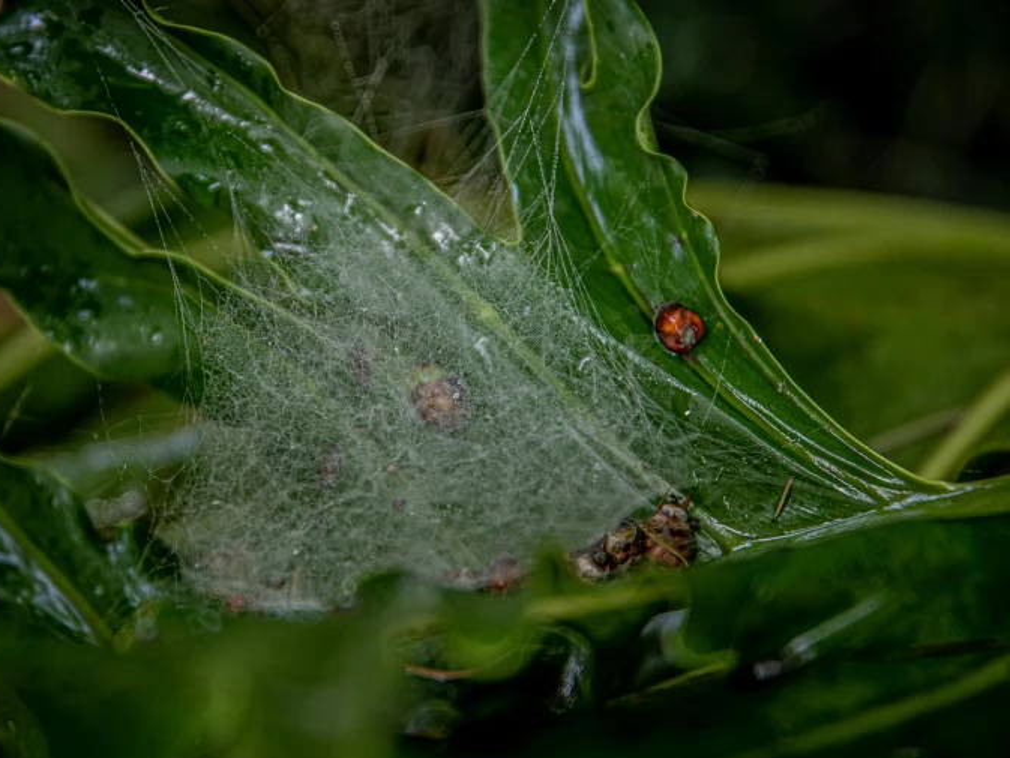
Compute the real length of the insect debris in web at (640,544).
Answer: 2.1cm
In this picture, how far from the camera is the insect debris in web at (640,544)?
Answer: 15.6cm
